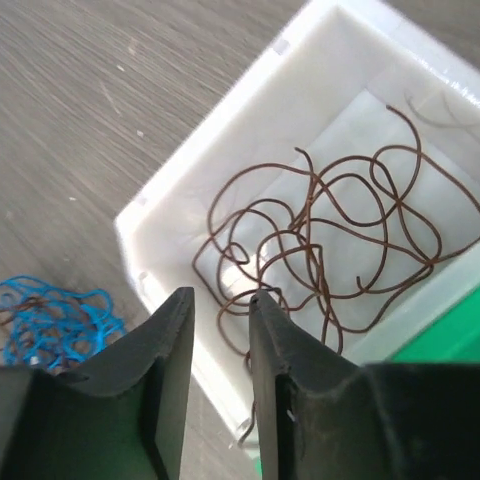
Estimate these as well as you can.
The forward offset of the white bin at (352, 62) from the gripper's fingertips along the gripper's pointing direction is 0.113 m.
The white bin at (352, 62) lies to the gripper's right.
